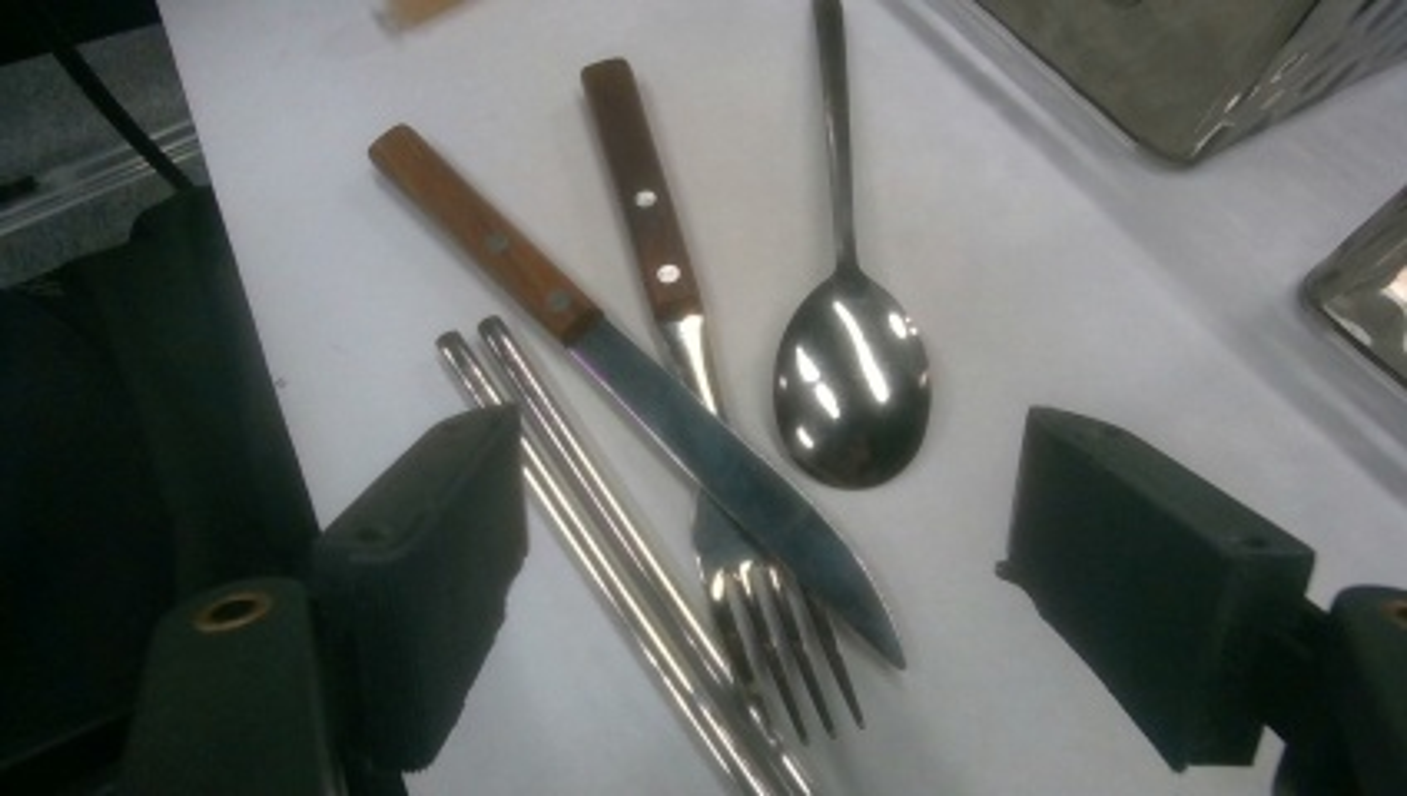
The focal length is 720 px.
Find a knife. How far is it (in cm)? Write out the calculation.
Location: (665, 412)
Edge pixels: (631, 412), (668, 374)
Apparent size = √((668 − 631)² + (412 − 374)²) = 53 px
Actual size ≈ 1.3 cm
Depth = focal length × actual size / apparent size = 720 × 1.3 / 53 = 17.7 cm
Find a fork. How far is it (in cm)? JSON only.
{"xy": [655, 233], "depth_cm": 19.4}
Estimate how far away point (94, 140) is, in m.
1.154
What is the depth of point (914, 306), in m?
0.191
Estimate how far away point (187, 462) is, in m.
0.233
